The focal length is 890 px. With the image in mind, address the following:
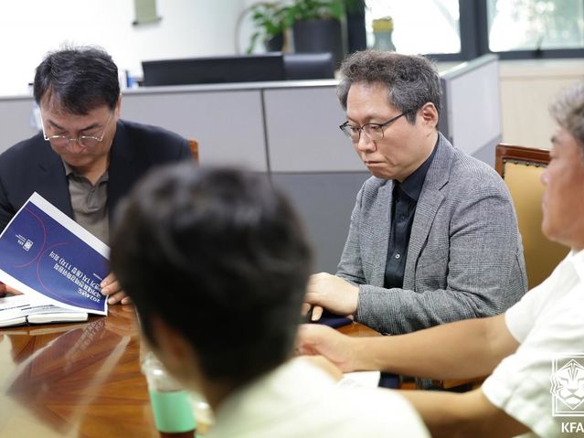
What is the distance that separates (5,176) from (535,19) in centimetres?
448

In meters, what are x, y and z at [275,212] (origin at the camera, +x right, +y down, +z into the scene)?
(-0.01, -0.01, 0.73)

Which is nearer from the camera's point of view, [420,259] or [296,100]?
[420,259]

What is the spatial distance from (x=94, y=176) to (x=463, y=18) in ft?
14.3

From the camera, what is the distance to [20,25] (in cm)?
453

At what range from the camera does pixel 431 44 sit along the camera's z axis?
249 inches

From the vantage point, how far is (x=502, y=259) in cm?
180

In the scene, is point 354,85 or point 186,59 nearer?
point 354,85

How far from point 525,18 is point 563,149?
510cm

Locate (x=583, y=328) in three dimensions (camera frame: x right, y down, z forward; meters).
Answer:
(0.37, 0.14, 1.13)

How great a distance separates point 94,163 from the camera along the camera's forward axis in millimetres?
2349

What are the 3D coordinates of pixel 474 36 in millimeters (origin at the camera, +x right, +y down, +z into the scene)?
(1265, -1266, 6162)

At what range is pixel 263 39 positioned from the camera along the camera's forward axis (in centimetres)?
645

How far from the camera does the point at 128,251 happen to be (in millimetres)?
724

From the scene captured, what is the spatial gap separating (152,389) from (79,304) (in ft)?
2.43

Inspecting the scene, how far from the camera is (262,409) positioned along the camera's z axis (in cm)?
75

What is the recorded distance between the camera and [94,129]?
2229mm

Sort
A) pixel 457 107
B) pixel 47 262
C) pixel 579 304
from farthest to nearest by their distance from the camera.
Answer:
1. pixel 457 107
2. pixel 47 262
3. pixel 579 304

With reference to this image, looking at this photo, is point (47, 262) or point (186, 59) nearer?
point (47, 262)

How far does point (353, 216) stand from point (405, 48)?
441 centimetres

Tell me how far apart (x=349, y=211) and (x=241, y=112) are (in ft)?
1.96

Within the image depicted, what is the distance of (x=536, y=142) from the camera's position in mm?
5596

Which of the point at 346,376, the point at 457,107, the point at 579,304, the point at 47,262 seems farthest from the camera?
the point at 457,107
